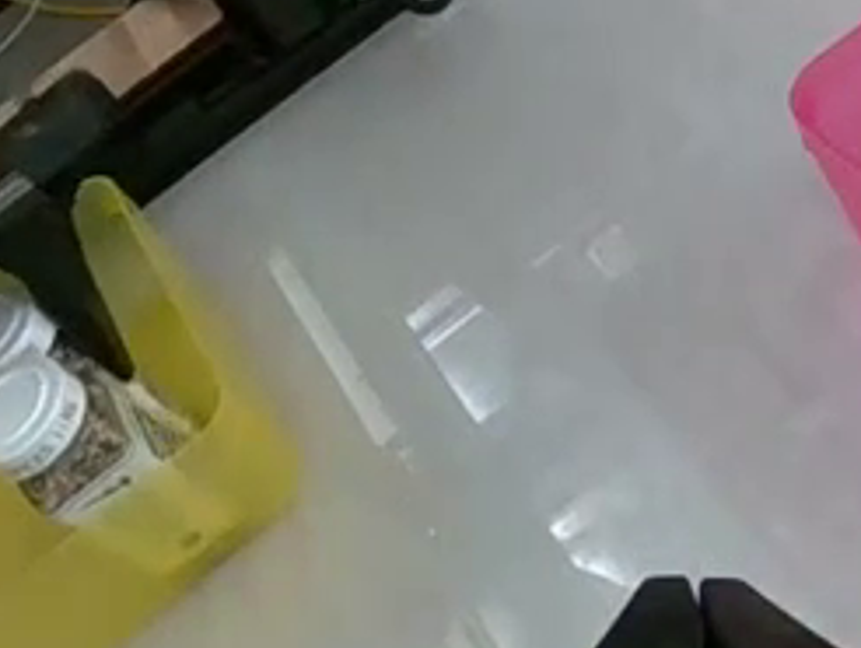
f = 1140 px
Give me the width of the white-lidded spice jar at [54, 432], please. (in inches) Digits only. 1.9
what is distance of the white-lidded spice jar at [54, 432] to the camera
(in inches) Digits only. 15.5
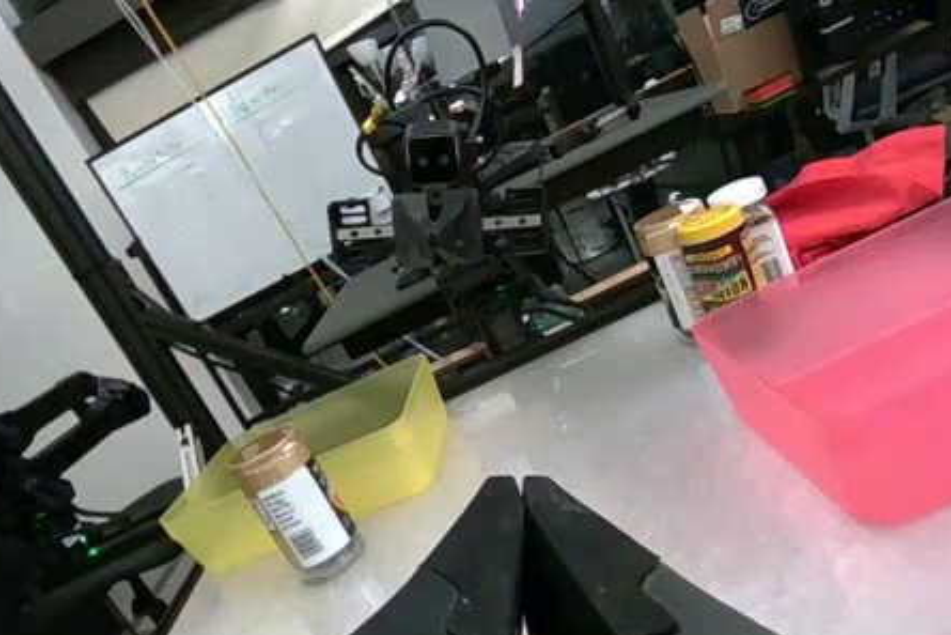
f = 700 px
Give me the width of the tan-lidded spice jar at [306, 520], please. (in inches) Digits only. 2.2
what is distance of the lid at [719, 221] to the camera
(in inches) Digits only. 19.9
